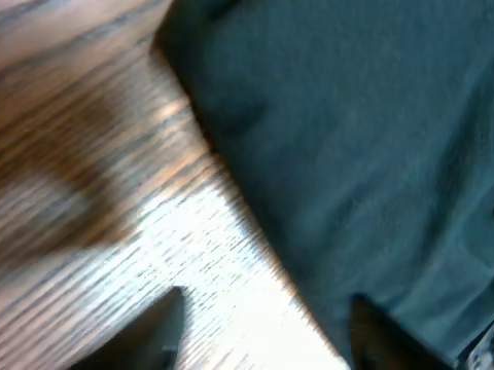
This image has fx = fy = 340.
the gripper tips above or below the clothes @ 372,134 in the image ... Below.
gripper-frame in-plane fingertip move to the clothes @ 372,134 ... Right by 0.04 m and up by 0.03 m.
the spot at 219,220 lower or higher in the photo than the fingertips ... Higher.
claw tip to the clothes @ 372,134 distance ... 0.09 m.
